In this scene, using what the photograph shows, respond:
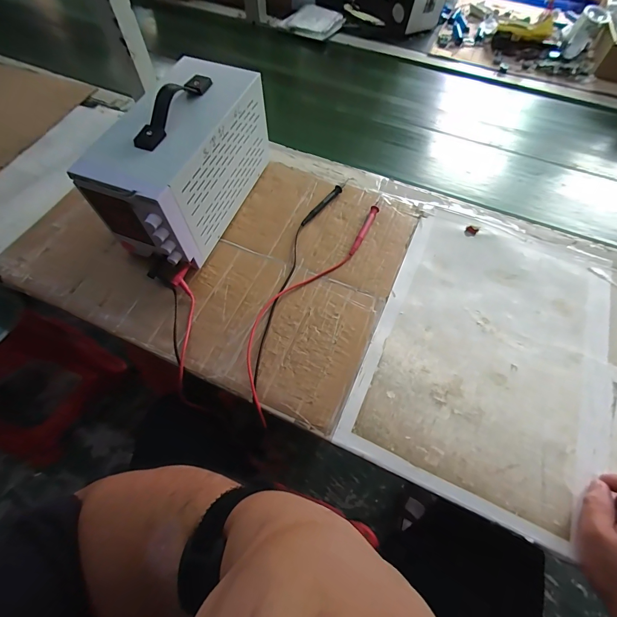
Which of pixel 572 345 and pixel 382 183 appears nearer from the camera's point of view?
pixel 572 345

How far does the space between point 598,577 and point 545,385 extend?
0.627 ft

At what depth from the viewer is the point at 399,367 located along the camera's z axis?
0.438 meters

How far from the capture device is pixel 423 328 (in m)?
0.464

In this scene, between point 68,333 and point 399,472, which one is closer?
point 399,472

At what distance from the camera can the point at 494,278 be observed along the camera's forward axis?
1.637 ft

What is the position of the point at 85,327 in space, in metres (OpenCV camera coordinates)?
(-0.859, 0.073, 1.313)

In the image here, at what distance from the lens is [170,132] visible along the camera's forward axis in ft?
1.362

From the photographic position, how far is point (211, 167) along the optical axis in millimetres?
444

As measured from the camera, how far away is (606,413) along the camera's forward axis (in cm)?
41.2

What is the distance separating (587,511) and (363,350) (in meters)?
0.274

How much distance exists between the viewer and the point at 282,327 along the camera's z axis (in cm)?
46.0

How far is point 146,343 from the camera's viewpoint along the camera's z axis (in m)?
0.450

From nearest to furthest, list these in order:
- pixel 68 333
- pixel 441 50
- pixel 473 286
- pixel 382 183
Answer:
pixel 473 286 → pixel 382 183 → pixel 441 50 → pixel 68 333

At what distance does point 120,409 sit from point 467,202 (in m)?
1.213

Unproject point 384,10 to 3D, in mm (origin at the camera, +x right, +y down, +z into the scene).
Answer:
(186, -726, 833)

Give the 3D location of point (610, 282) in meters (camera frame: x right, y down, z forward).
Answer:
(0.440, -0.038, 0.498)

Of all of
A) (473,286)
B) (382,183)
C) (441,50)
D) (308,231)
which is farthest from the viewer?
(441,50)

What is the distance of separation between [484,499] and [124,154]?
0.561m

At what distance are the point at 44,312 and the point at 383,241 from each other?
46.71 inches

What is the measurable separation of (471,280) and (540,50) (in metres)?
0.699

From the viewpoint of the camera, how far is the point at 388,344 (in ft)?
1.480

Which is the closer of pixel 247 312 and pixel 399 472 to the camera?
pixel 399 472
